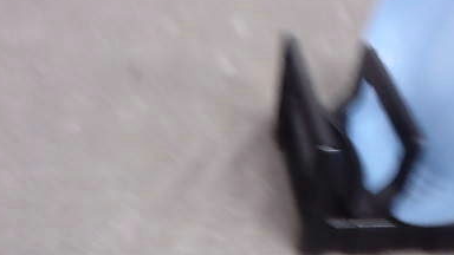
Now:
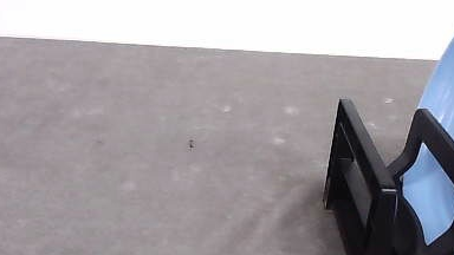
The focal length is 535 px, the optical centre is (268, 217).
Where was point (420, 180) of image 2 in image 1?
[364, 121]
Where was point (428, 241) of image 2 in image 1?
[371, 191]
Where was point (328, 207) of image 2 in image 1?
[277, 148]
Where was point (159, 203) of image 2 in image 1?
[105, 146]
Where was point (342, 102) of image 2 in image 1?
[288, 43]
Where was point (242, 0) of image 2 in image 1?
out of view
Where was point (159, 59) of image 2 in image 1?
out of view
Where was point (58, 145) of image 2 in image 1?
out of view
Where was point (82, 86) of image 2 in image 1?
[14, 3]
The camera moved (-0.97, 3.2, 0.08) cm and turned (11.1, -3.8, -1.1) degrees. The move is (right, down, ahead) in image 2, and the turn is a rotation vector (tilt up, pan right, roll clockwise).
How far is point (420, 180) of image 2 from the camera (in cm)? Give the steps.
Match in image 1: (364, 121)
Lens distortion: small
With the camera's turn undone = (364, 121) rotated by (-11.1, 3.8, 1.1) degrees = (400, 227)
Parallax in y = 227 - 180 = 47 px
Pixels from centre = 227 - 217 = 10 px
Depth = (focal length * move down - pixels from centre * move ahead) / parallax = (535 * 3.2 - 10 * 0.08) / 47 = (1712 - 0.8) / 47 = 1711.2 / 47 = 36.4 cm
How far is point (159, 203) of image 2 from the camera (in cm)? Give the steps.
Match in image 1: (105, 146)
Lens distortion: small
With the camera's turn undone = (105, 146) rotated by (-11.1, 3.8, 1.1) degrees = (145, 248)
Parallax in y = 248 - 203 = 45 px
Pixels from centre = 248 - 217 = 31 px
Depth = (focal length * move down - pixels from centre * move ahead) / parallax = (535 * 3.2 - 31 * 0.08) / 45 = (1712 - 2.48) / 45 = 1709.52 / 45 = 38.0 cm
